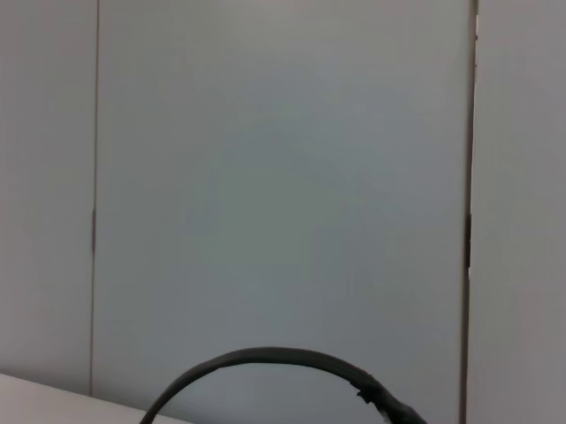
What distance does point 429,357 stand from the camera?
0.422 meters

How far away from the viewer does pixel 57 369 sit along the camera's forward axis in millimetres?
615

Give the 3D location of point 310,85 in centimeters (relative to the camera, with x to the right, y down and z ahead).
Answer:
(1.9, -11.2, 46.9)

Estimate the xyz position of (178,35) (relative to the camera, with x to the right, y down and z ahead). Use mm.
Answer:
(-111, -178, 539)

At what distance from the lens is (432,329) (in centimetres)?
42.0

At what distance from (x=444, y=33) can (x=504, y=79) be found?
5.9 centimetres

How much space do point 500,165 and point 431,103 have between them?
7.1 centimetres

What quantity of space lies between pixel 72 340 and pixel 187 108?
11.59 inches

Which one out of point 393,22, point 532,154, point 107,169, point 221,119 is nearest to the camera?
point 532,154

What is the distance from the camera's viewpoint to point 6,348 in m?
0.649

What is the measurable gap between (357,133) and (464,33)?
0.361 feet

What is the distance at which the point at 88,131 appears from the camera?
0.594 metres

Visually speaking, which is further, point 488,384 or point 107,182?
point 107,182

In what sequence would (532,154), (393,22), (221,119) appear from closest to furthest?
(532,154) → (393,22) → (221,119)

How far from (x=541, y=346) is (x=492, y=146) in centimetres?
14.8

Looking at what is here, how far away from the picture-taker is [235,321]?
50.7 centimetres

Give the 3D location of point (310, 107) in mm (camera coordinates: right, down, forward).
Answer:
(19, -93, 469)

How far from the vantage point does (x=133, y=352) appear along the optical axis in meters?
0.567

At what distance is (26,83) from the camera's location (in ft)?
2.079

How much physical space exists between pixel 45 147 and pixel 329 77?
0.356m

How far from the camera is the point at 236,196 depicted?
50.6cm

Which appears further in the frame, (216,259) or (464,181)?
(216,259)

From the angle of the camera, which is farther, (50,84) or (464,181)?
(50,84)
